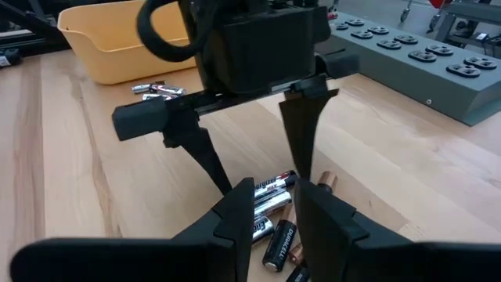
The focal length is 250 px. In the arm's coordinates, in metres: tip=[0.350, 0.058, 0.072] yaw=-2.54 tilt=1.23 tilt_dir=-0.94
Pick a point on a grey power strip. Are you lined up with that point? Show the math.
Grey power strip: pixel (448, 77)
Spot straight below the gripper: (277, 263)
Gap right in the image ≈ 0.210 m
Gap up in the image ≈ 0.198 m
Image right, in the arm's axes = (cos(yaw), sin(yaw)) = (cos(-2.54), sin(-2.54)) = (-0.824, -0.566)
Image up, in the arm's axes = (-sin(yaw), cos(yaw)) = (0.566, -0.824)
Move = gap right × image right + gap up × image up = 0.210 × (-0.824, -0.566) + 0.198 × (0.566, -0.824) = (-0.061, -0.282) m
Target = tip + move = (0.350, 0.058) + (-0.061, -0.282) = (0.289, -0.224) m
Distance to move = √((-0.061)² + (-0.282)²) = 0.289 m
Lined up (within 0.02 m)? 0.289 ≥ 0.02, so no
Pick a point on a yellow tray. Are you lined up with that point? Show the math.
Yellow tray: pixel (96, 27)
Spot straight below the gripper: (277, 263)
Gap right in the image ≈ -0.258 m
Gap up in the image ≈ 0.350 m
Image right, in the arm's axes = (cos(yaw), sin(yaw)) = (cos(-2.54), sin(-2.54)) = (-0.824, -0.566)
Image up, in the arm's axes = (-sin(yaw), cos(yaw)) = (0.566, -0.824)
Move = gap right × image right + gap up × image up = -0.258 × (-0.824, -0.566) + 0.350 × (0.566, -0.824) = (0.411, -0.142) m
Target = tip + move = (0.350, 0.058) + (0.411, -0.142) = (0.761, -0.084) m
Distance to move = √(0.411² + (-0.142)²) = 0.435 m
Lined up (within 0.02 m)? 0.435 ≥ 0.02, so no
